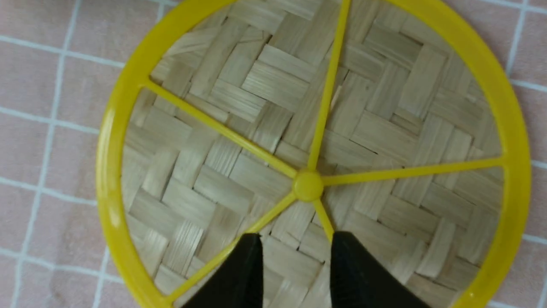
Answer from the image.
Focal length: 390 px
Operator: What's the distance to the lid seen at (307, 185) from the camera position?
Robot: 17.1 centimetres
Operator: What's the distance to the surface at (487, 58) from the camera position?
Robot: 19.7 centimetres
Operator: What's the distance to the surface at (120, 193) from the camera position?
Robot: 20.8 centimetres
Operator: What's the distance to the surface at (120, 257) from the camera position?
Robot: 21.0 centimetres
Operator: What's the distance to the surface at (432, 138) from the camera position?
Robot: 19.2 centimetres
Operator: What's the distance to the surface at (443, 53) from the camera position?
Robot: 19.6 centimetres
